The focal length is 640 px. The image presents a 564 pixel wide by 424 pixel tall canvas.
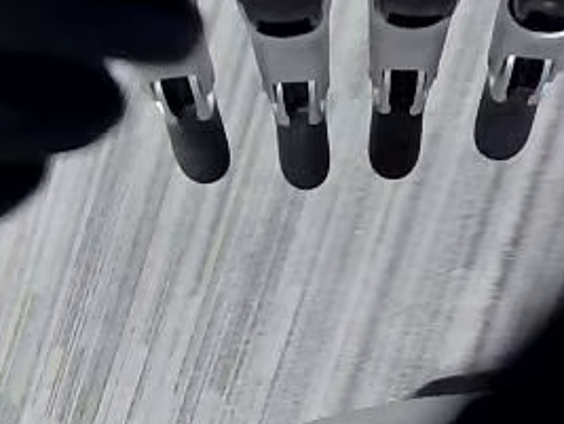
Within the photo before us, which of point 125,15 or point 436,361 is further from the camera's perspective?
point 436,361

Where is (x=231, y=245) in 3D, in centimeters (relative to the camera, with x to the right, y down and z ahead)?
(-5.7, 4.0, 72.9)

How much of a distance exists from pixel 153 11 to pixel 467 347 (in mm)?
555

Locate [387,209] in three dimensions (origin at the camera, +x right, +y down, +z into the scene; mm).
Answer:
(105, -1, 631)

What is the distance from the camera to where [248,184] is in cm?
73.1

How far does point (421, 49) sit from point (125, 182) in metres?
0.702

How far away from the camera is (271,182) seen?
715 mm

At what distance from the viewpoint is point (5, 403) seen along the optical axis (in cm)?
86.9

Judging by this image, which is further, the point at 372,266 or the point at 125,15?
the point at 372,266

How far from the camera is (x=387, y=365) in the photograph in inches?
24.09

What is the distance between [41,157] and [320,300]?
1.898 feet

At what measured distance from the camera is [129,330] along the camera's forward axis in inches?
30.92

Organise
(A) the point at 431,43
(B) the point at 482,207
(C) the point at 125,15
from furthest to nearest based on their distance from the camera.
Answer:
1. (B) the point at 482,207
2. (A) the point at 431,43
3. (C) the point at 125,15

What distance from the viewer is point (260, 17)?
147 mm

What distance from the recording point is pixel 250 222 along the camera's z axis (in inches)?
28.41

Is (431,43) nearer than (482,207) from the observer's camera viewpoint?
Yes

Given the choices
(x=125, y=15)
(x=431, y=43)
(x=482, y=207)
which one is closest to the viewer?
(x=125, y=15)

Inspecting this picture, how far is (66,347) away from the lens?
2.728 feet

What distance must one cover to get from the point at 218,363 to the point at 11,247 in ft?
1.246

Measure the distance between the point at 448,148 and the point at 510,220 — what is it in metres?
0.092

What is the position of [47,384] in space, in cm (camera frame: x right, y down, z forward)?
(-31.1, 23.1, 83.7)

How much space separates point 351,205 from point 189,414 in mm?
309

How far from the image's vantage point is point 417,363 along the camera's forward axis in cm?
59.8
